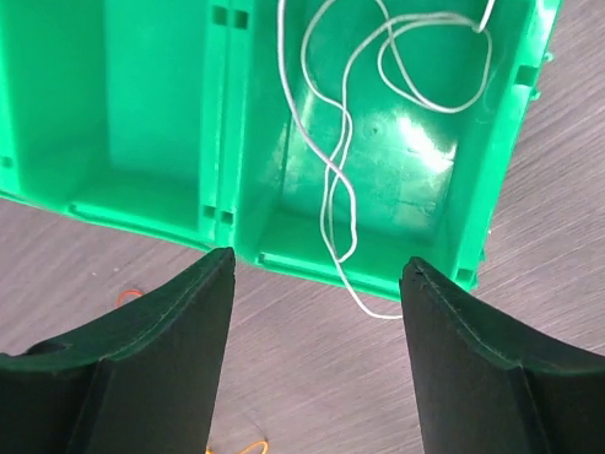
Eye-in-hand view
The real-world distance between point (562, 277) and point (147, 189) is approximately 264 millimetres.
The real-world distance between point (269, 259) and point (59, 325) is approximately 243 millimetres.
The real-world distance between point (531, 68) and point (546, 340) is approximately 120 millimetres.
